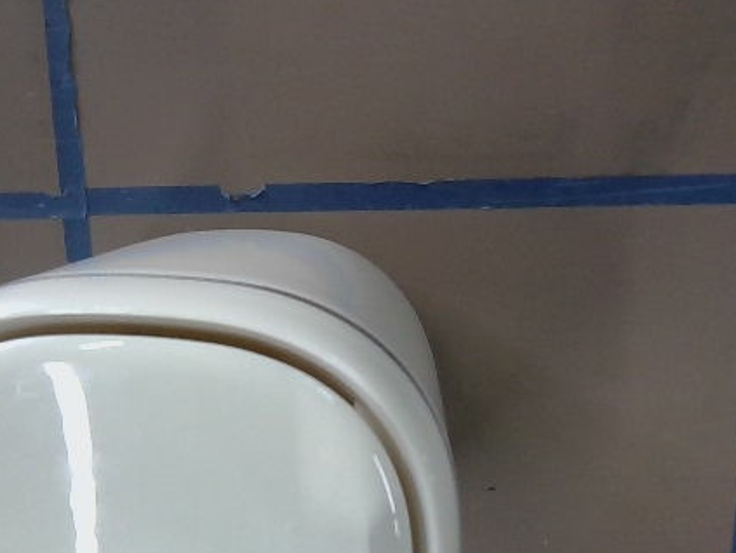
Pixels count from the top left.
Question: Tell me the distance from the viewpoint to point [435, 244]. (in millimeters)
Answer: 282mm

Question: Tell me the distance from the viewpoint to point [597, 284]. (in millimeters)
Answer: 282mm

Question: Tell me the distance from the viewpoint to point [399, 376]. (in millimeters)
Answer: 159mm

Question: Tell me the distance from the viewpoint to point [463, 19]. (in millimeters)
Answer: 268mm

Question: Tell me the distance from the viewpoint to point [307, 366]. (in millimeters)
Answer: 150mm

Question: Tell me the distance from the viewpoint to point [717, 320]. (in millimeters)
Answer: 282mm

